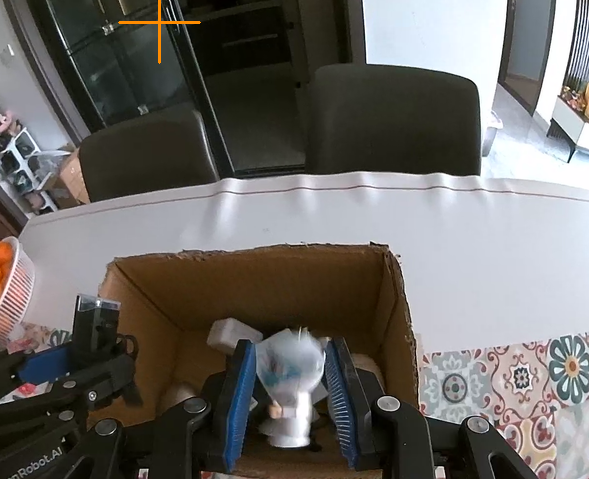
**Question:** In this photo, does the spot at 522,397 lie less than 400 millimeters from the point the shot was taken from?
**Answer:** Yes.

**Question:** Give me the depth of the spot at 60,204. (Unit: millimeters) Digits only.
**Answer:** 1491

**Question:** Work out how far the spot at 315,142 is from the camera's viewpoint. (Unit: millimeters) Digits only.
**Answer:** 634

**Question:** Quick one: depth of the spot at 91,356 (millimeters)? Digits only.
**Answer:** 137

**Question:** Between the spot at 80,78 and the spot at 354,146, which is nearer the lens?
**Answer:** spot at 354,146

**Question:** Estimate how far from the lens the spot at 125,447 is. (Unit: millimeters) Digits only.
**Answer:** 58

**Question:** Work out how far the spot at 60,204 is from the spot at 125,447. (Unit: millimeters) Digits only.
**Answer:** 2052

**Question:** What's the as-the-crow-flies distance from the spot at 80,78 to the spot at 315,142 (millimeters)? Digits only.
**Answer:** 1431

